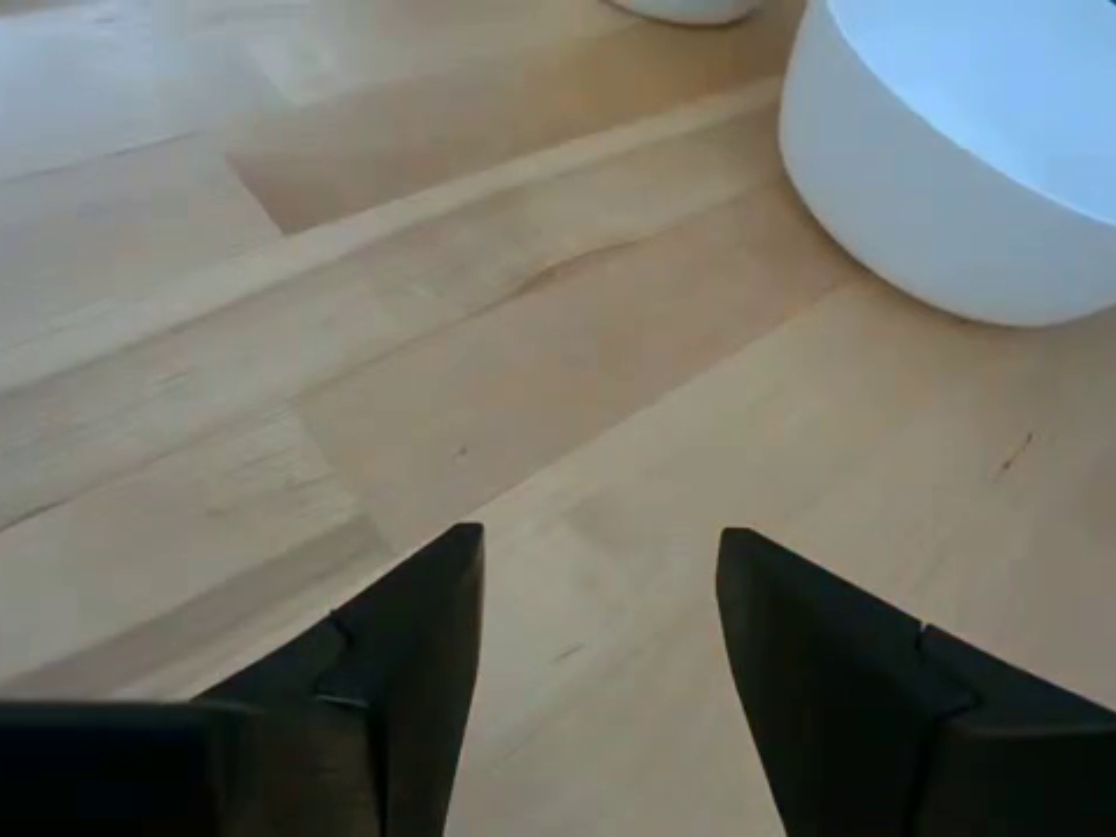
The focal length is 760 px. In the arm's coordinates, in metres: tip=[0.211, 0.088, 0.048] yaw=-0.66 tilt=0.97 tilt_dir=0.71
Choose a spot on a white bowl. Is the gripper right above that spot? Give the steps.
White bowl: pixel (1021, 96)
Going straight down, the gripper lands at: (505, 665)
Offset right in the image ≈ 0.196 m
Offset up in the image ≈ 0.230 m
Image right, in the arm's axes = (cos(yaw), sin(yaw)) = (cos(-0.66), sin(-0.66)) = (0.790, -0.613)
Image up, in the arm's axes = (-sin(yaw), cos(yaw)) = (0.613, 0.790)
Move = offset right × image right + offset up × image up = 0.196 × (0.790, -0.613) + 0.230 × (0.613, 0.790) = (0.296, 0.062) m
Goal = tip + move = (0.211, 0.088) + (0.296, 0.062) = (0.507, 0.150) m
Length of the move = √(0.296² + 0.062²) = 0.302 m
Lined up (within 0.02 m)? 0.302 ≥ 0.02, so no
